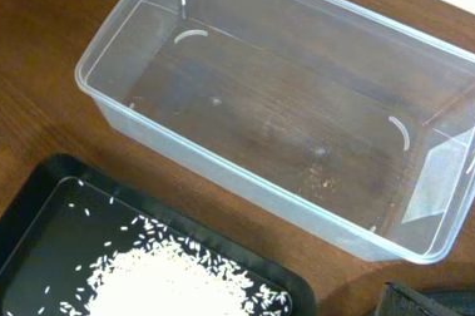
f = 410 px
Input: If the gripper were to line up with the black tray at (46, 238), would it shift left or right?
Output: left
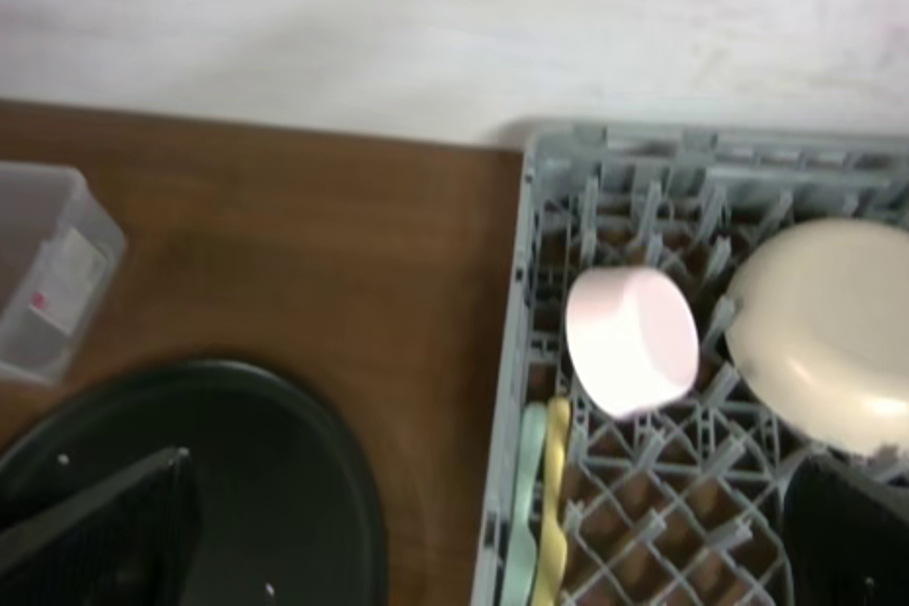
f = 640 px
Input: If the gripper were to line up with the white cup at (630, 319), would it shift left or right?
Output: right
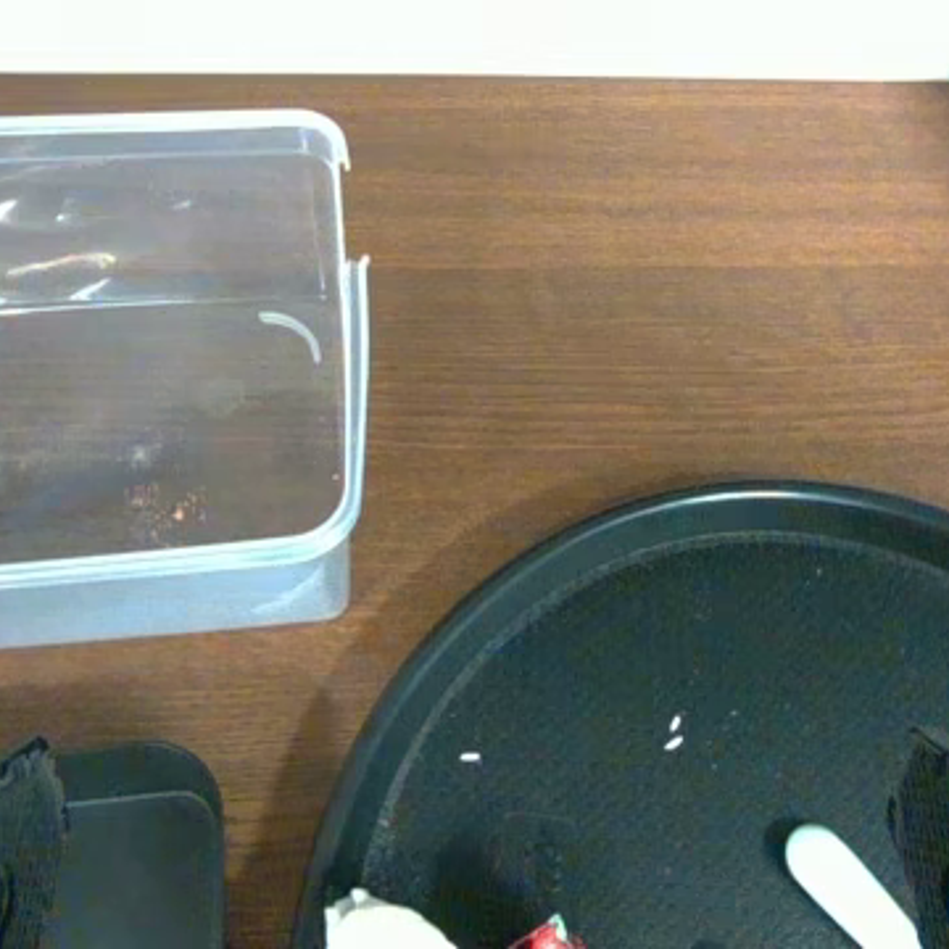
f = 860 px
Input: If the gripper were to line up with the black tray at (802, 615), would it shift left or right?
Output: right
